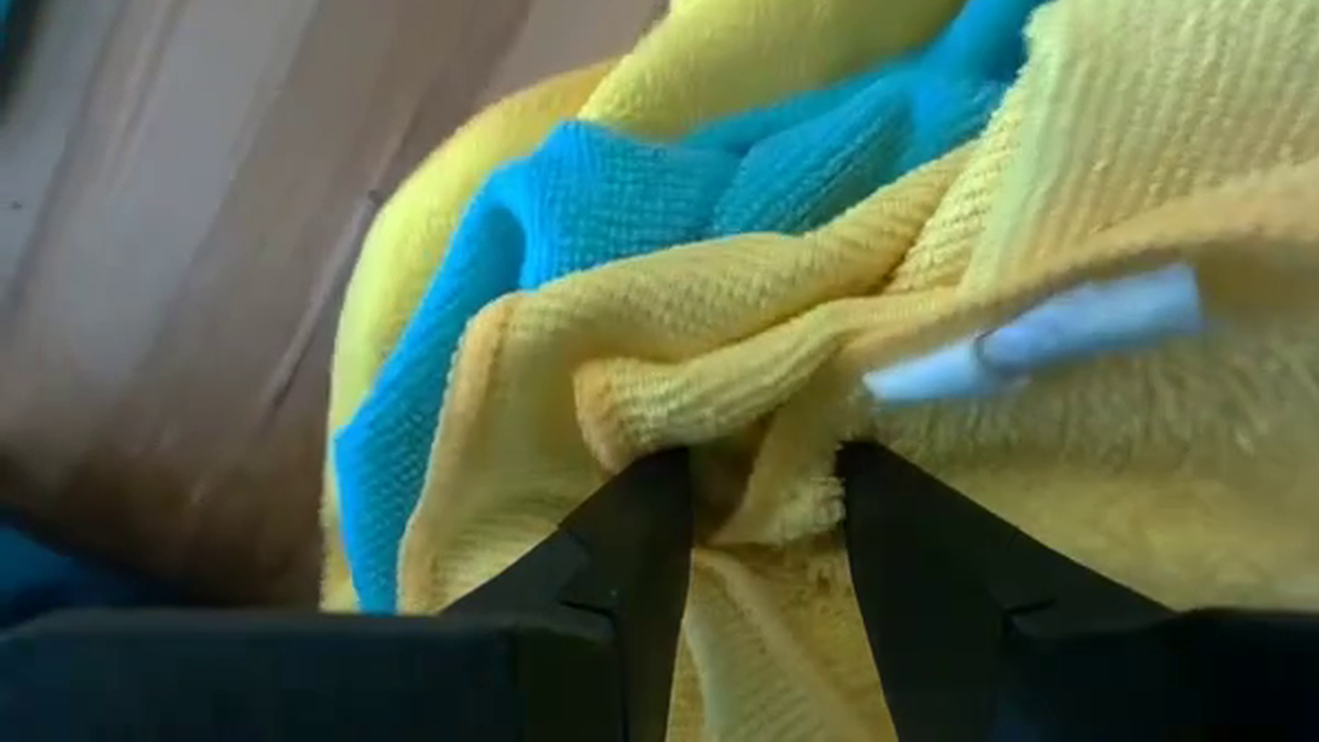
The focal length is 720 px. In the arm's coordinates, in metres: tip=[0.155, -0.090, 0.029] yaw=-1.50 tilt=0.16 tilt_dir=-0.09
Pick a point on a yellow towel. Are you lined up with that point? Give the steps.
Yellow towel: pixel (760, 467)
Spot straight below the gripper: (775, 477)
Offset right in the image ~ -0.004 m
Offset up in the image ~ 0.005 m
Image right, in the arm's axes = (cos(yaw), sin(yaw)) = (cos(-1.50), sin(-1.50)) = (0.071, -0.997)
Image up, in the arm's axes = (-sin(yaw), cos(yaw)) = (0.997, 0.071)
Move = offset right * image right + offset up * image up = -0.004 * (0.071, -0.997) + 0.005 * (0.997, 0.071) = (0.005, 0.004) m
Target = tip + move = (0.155, -0.090) + (0.005, 0.004) = (0.160, -0.086) m
Length of the move = sqrt(0.005**2 + 0.004**2) = 0.006 m
Lined up (within 0.02 m)? 0.006 < 0.02, so yes
